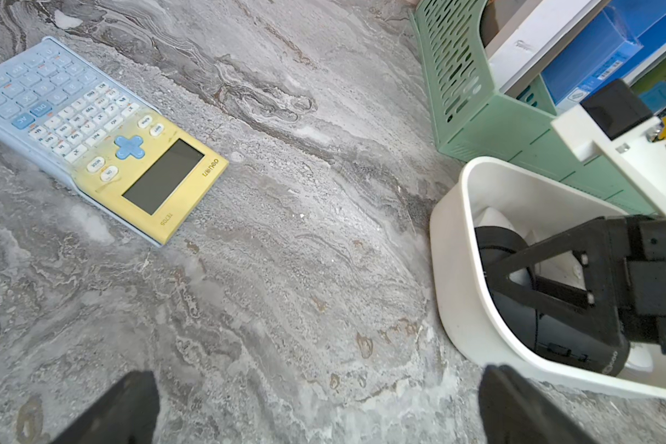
Question: Tell me whether the yellow-and-blue calculator near (x=44, y=101) sits left of the fingers. (yes/no)
Answer: Yes.

Question: what's the side-to-side gap from the fingers to the white storage box near (x=534, y=201)
Give it in metres. Tell me briefly.
Answer: Around 0.209 m to the right.

Question: how much up/down does the arm need to go, in the gripper frame, to face the yellow-and-blue calculator near (x=44, y=101) straight on
Give it in metres. Tell me briefly.
Answer: About 0.016 m up.

Question: Determine the axial distance between the fingertips and the white storage box near (x=534, y=201). Give it in metres. Tell me briefly.
Answer: Still 0.243 m.

